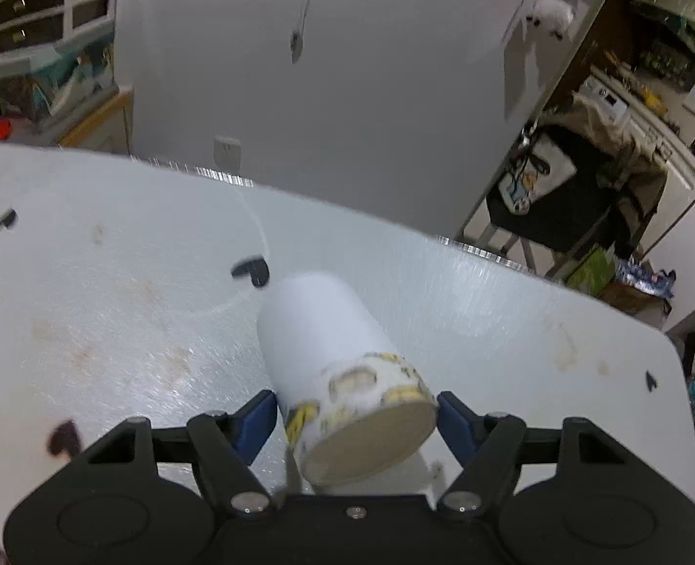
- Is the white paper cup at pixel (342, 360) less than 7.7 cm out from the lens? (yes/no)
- no
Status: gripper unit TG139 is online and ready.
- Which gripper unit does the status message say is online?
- The status message says unit TG139 is online.
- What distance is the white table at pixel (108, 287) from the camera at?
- 21.4 cm
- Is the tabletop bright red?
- No, the tabletop is white or light grey with small dark heart shapes.
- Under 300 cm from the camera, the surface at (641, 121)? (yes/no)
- yes
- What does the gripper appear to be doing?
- It seems to be gripping or handling a white cup with a yellow pattern over a table.
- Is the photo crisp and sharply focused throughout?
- No, the image looks somewhat soft and grainy, especially in the background.
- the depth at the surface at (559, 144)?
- 73.9 cm
